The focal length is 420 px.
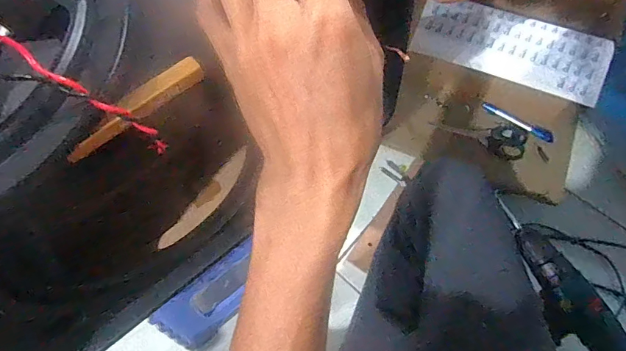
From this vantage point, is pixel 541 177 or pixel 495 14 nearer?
pixel 495 14

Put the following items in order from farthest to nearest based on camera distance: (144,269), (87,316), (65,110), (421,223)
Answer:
(421,223), (144,269), (87,316), (65,110)

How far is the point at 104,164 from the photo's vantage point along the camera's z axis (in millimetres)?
435

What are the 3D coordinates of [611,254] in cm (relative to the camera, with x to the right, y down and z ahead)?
(51.9, 13.6, 72.3)

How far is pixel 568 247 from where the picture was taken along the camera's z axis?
722 mm

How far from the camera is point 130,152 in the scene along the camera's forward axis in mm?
450

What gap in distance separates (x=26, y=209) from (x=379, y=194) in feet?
1.792

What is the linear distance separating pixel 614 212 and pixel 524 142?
0.239 metres

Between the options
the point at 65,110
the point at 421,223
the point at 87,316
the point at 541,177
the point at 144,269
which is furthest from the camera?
the point at 541,177

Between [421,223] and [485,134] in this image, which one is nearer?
[421,223]

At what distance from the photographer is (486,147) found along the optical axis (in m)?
0.719

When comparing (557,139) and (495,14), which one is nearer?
(495,14)

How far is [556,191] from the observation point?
0.696 metres

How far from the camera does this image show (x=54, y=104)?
0.198 m

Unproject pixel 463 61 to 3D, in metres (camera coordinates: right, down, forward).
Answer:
(0.212, -0.161, 0.576)

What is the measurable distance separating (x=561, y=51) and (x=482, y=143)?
0.651ft

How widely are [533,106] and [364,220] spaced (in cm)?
37.0

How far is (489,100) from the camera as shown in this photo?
748 mm

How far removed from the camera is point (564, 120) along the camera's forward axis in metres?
0.745

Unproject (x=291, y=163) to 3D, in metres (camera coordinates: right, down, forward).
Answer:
(-0.011, -0.006, 0.212)

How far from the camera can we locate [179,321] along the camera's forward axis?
587 millimetres

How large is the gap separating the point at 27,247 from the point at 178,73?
0.268 metres

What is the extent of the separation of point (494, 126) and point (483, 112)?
3.2 centimetres
